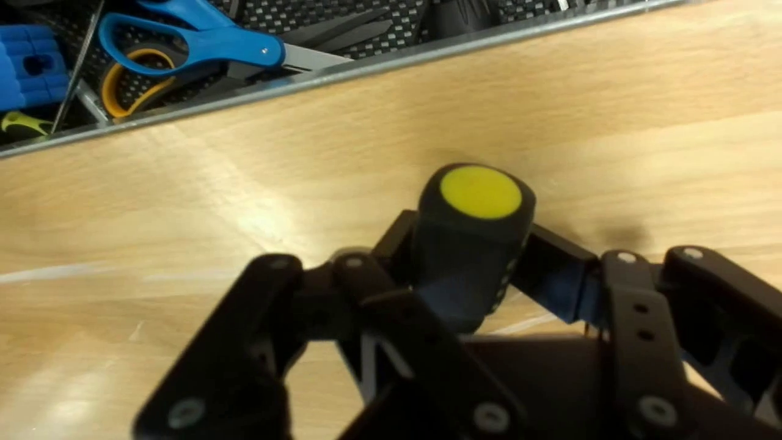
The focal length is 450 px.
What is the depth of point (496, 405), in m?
0.069
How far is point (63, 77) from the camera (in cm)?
29.5
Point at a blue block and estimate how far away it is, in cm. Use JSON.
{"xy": [21, 79], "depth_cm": 27.8}
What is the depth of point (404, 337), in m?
0.085
